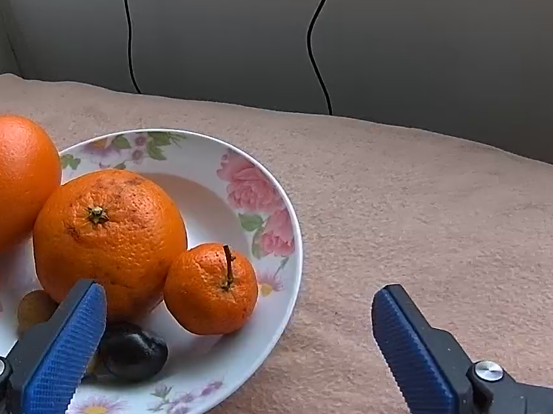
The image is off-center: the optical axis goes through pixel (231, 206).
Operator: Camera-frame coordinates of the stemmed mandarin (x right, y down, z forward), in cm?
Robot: (-0.9, 4.0, 14.6)
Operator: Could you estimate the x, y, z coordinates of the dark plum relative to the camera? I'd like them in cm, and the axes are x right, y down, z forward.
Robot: (-4.1, 6.9, 14.6)
